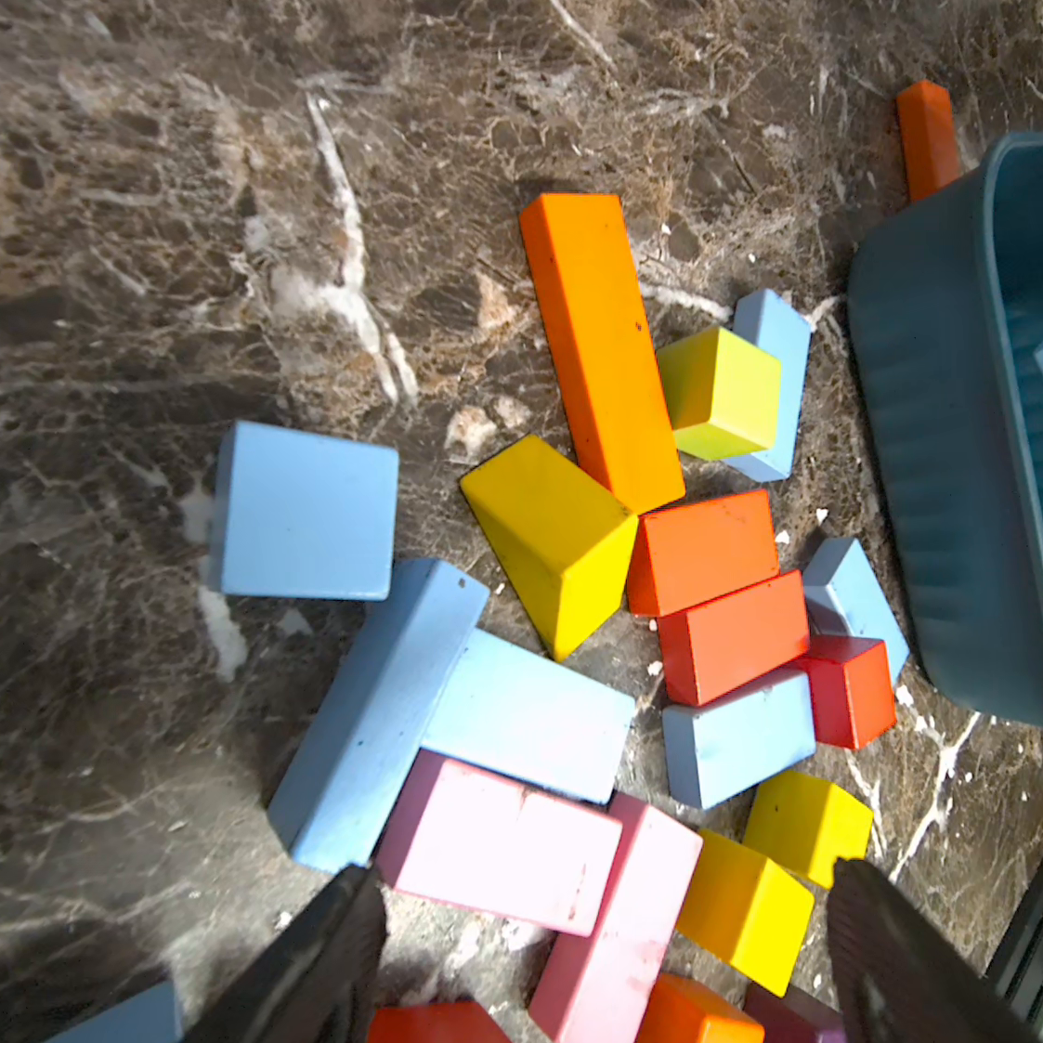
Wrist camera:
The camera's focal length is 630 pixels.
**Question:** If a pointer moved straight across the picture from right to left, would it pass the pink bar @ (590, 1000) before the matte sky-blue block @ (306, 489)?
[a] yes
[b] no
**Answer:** [a]

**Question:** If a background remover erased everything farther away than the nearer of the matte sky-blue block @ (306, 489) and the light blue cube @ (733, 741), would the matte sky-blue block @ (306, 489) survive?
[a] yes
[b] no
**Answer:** [a]

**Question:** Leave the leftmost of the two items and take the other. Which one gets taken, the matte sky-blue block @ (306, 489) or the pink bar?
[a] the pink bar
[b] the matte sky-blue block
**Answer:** [a]

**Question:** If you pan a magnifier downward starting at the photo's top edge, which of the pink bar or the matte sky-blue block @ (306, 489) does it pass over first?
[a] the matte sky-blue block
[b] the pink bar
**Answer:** [a]

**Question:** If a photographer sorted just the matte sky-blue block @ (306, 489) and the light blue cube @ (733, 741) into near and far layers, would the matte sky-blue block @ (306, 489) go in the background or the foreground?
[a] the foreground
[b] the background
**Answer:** [a]

